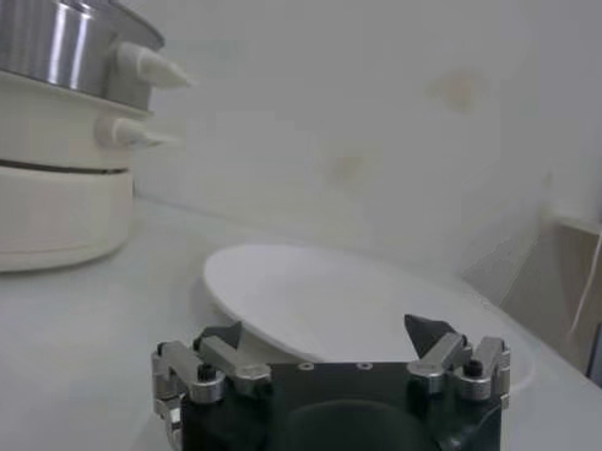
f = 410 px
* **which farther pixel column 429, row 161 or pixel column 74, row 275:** pixel column 429, row 161
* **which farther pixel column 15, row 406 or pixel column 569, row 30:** pixel column 569, row 30
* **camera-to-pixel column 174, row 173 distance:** 71.7 cm
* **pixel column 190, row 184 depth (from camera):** 72.0 cm
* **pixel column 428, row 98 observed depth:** 70.4 cm
